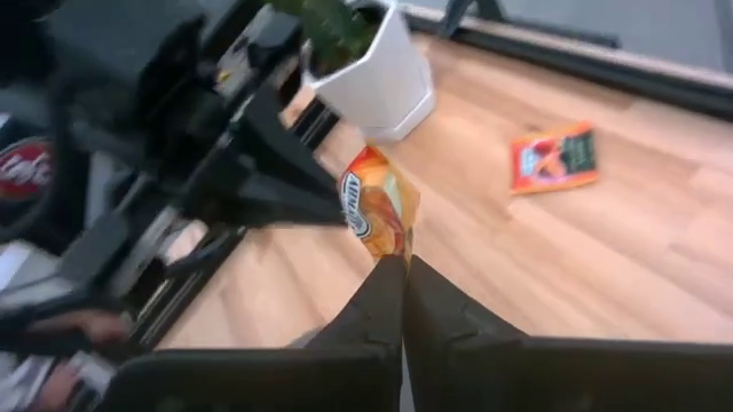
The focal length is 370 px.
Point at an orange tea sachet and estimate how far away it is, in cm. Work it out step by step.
Location: (377, 208)
Endpoints: (355, 233), (409, 182)
Size in the image = sqrt((409 - 355)^2 + (233 - 182)^2) = 74 px
Real size ≈ 2.7 cm
Depth = focal length * real size / size in the image = 370 * 2.7 / 74 = 13.5 cm
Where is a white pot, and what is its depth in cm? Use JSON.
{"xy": [384, 73], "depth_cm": 41.6}
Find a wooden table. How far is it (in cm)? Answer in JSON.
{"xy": [481, 240], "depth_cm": 37.6}
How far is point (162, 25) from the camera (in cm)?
14.9
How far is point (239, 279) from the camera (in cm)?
58.7
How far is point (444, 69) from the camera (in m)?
0.51
